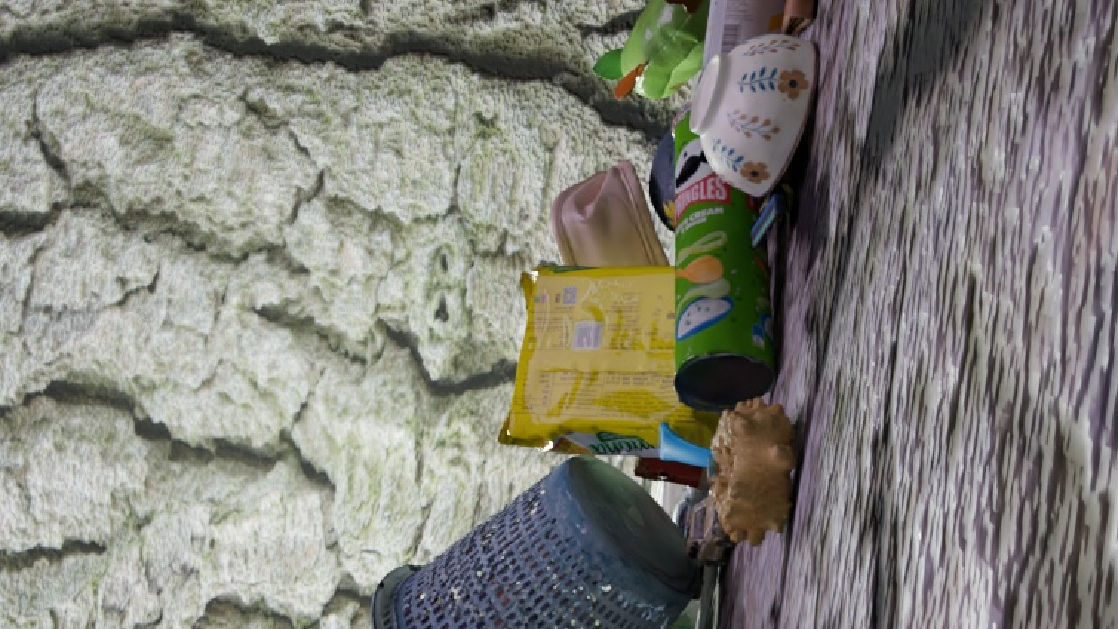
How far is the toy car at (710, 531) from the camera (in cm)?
103.6
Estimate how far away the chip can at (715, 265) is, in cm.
97.0
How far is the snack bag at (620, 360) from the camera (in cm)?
106.9
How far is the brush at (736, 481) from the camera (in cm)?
86.0
